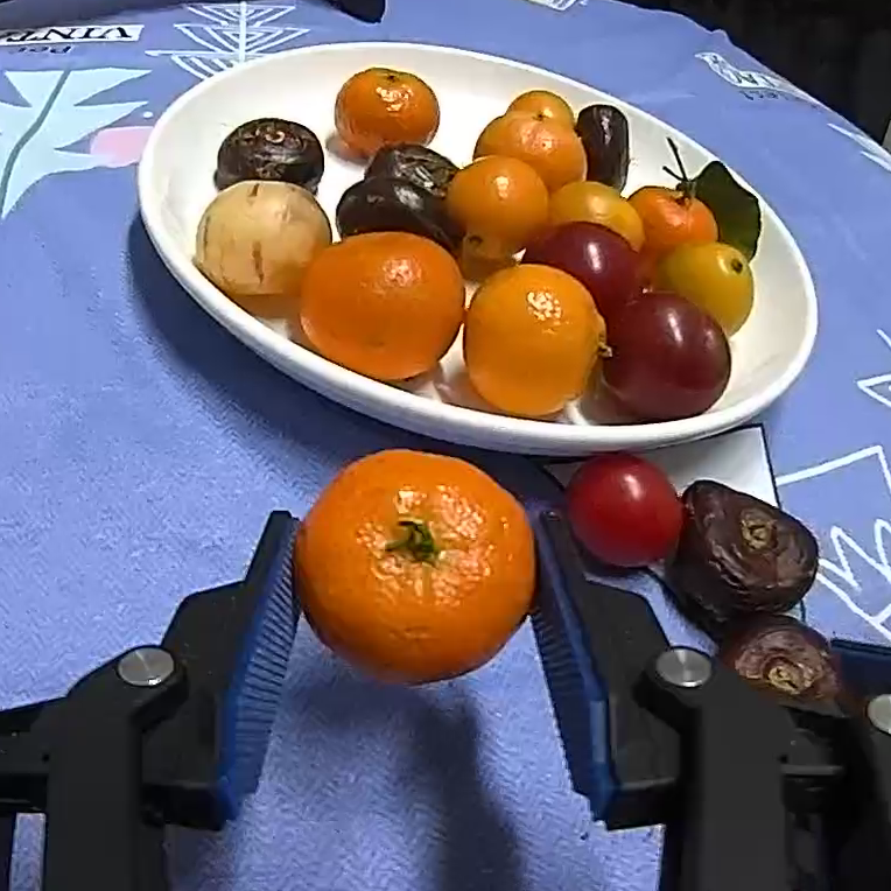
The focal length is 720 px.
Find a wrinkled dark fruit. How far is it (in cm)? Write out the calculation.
Position in the image: (269, 148)
Opposite edges: (218, 153), (323, 155)
Apparent span = √((323 - 218)² + (155 - 153)²) = 105 px
True span ≈ 4.0 cm
Depth = focal length · true span / apparent span = 720 · 4.0 / 105 = 27.4 cm
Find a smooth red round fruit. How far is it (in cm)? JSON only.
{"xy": [671, 359], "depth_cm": 18.6}
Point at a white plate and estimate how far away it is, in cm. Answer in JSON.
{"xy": [295, 85], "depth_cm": 31.1}
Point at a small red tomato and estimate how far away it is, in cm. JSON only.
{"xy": [619, 502], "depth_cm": 16.9}
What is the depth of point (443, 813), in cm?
12.5
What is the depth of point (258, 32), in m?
0.448
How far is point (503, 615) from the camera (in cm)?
10.2
